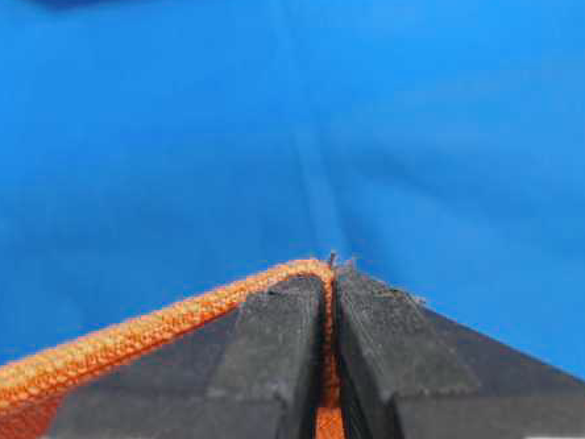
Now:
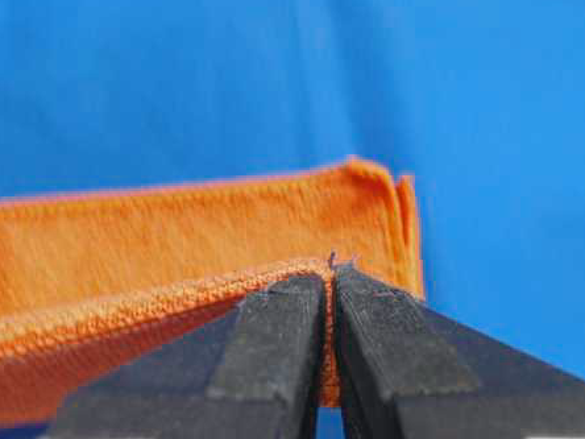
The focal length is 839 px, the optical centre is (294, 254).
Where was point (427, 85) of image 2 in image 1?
hidden
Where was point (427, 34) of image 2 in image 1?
[445, 292]
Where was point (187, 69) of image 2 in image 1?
hidden
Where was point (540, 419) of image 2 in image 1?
on the gripper
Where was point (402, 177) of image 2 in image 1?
hidden
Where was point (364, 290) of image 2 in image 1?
on the gripper
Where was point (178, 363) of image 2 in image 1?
on the gripper
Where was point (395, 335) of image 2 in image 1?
on the gripper
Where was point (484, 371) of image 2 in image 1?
on the gripper
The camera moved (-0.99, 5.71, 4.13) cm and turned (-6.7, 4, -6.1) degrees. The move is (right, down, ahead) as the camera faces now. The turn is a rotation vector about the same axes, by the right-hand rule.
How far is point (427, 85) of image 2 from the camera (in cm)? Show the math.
Match in image 1: hidden, so can't triangulate
Estimated depth ≈ 28.0 cm
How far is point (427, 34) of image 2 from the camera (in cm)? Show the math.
Match in image 1: (445, 292)
Lens distortion: small
Corrected for the turn = (445, 292) rotated by (6.7, -4, 6.1) degrees = (386, 207)
Disparity in y = 207 - 34 = 173 px
Pixels from centre = 207 - 254 = -47 px
Depth = (focal length · move down - pixels from centre · move ahead) / disparity = (839 · 5.71 - (-47) · 4.13) / 173 = (4790.69 - (-194.11)) / 173 = 4984.8 / 173 = 28.8 cm
